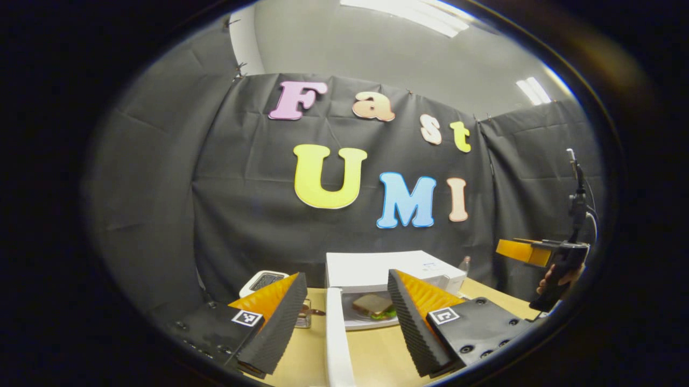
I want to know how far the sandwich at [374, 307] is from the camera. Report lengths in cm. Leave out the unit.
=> 49.9
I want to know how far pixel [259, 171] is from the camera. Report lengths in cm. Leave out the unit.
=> 69.4
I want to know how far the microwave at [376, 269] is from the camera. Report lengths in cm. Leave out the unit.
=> 48.5
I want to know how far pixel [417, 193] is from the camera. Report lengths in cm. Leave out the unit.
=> 87.6
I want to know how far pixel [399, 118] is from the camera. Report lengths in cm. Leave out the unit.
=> 91.0
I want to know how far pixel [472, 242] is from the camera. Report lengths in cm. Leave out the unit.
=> 89.9
